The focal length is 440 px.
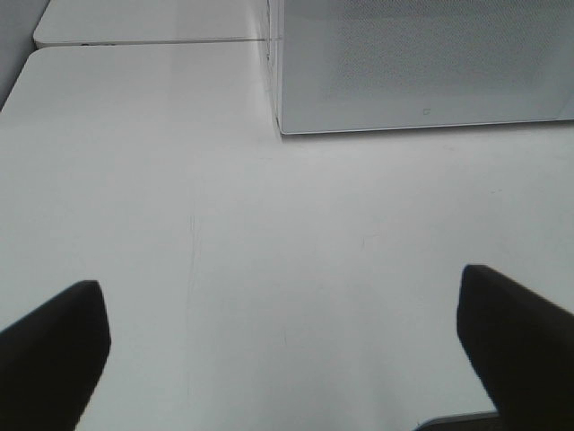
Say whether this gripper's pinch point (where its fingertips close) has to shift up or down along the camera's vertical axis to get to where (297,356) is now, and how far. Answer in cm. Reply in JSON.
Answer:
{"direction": "down", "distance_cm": 9.9}

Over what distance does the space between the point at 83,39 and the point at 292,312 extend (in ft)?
1.823

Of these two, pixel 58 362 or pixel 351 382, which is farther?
pixel 351 382

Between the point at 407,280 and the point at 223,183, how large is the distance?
21.8 cm

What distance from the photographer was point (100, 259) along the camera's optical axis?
1.384 ft

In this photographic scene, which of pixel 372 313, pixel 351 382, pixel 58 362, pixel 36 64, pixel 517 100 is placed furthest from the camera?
pixel 36 64

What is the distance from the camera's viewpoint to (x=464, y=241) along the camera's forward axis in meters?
0.437

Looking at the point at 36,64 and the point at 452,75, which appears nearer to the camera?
the point at 452,75

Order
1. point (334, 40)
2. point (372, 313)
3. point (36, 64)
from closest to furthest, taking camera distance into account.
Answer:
point (372, 313), point (334, 40), point (36, 64)

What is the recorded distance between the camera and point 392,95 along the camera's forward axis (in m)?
0.493

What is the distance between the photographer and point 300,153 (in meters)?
0.523

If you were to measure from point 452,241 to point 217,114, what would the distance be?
0.323 m

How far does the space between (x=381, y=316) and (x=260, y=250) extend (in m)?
0.128

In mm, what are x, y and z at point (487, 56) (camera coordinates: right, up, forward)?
(211, 146, 467)

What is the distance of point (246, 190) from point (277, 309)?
0.146m

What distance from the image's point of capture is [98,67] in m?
0.640

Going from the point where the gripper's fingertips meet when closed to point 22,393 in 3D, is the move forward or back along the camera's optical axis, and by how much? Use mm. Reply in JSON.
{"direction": "back", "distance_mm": 36}

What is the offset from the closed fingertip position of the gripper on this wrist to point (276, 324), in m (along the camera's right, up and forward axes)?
(-0.007, -0.078, 0.258)

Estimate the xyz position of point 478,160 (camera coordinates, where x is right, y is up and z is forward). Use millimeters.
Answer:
(223, 41, 514)

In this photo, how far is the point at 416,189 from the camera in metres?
0.484

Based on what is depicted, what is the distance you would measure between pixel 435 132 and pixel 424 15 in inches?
6.32

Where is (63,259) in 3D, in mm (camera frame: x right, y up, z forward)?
(-210, -59, 421)

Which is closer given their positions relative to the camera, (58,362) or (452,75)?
(58,362)

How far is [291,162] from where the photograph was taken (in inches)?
20.20

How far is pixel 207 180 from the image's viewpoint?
0.492m

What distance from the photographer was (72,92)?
60.2 cm

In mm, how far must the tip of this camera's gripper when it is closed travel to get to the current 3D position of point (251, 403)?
250
